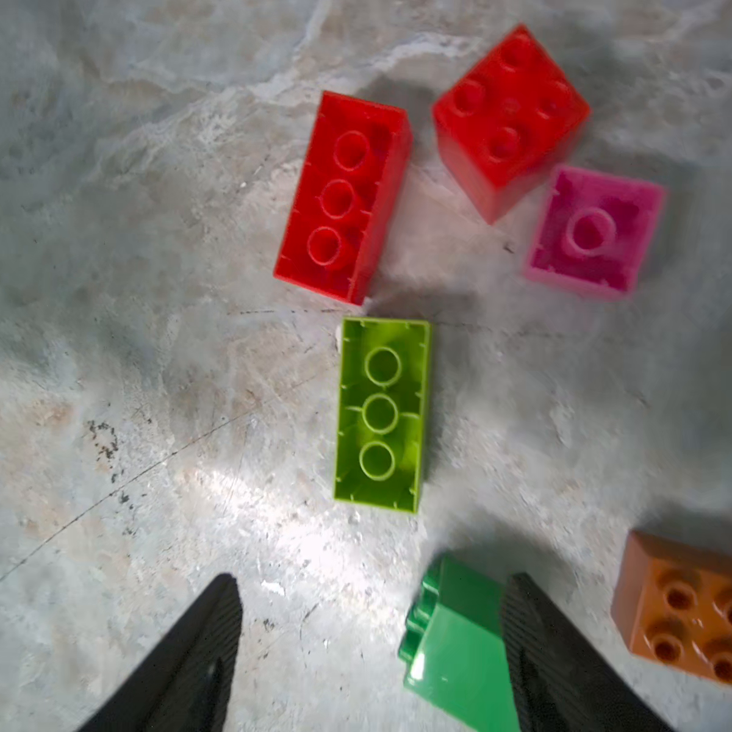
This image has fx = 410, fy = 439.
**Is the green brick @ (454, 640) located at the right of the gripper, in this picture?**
yep

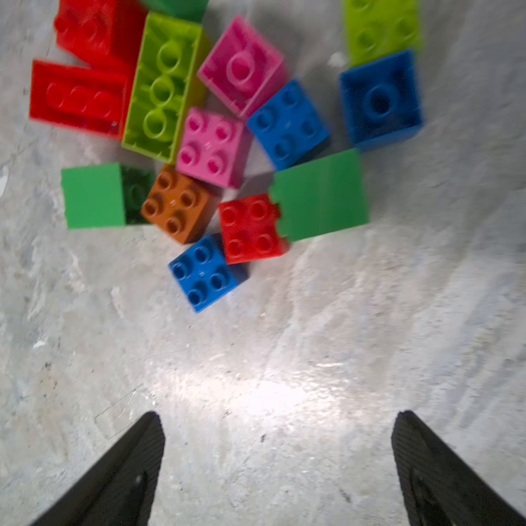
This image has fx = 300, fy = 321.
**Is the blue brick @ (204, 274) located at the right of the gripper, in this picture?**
nope

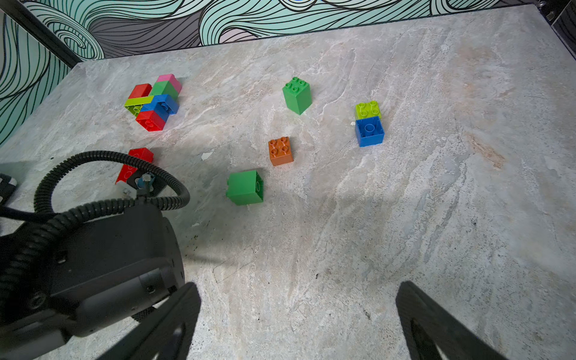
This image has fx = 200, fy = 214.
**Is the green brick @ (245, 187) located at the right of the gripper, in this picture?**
nope

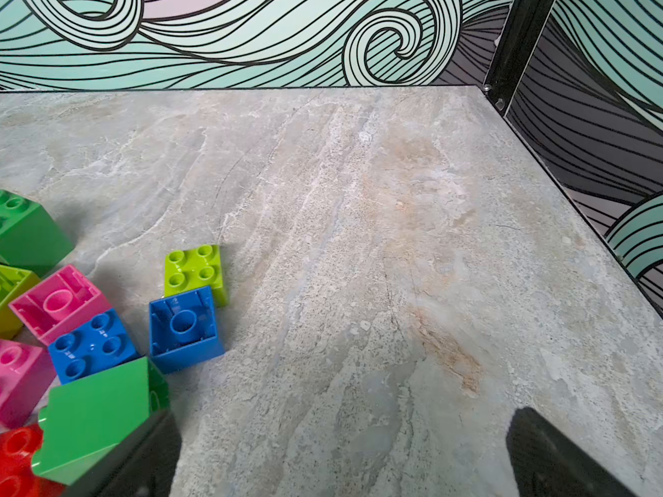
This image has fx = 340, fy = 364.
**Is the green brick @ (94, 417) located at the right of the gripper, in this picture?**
nope

